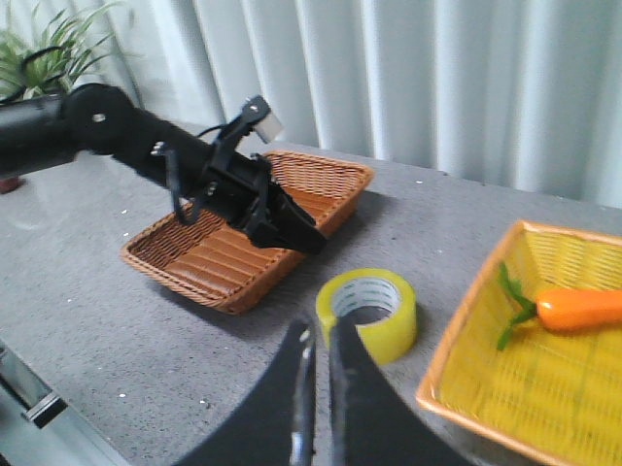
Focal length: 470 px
deeper object, the spot at [413, 301] vs the spot at [304, 404]: spot at [413, 301]
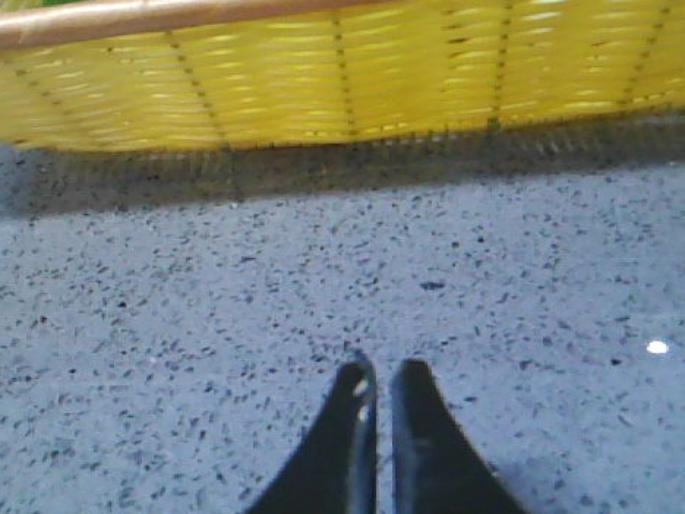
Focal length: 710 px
deeper object, the spot at [349, 6] vs the spot at [280, 174]: spot at [280, 174]
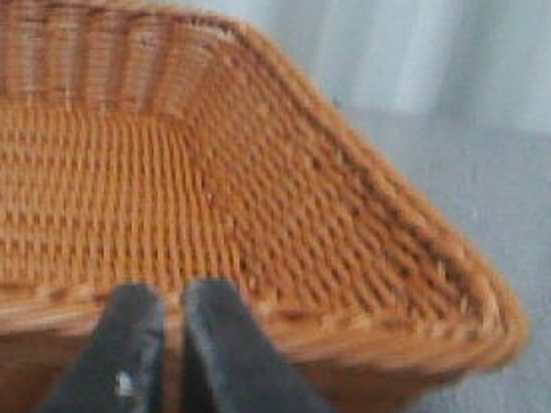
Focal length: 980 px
deeper object, the spot at [480, 222] vs the spot at [98, 378]: spot at [480, 222]
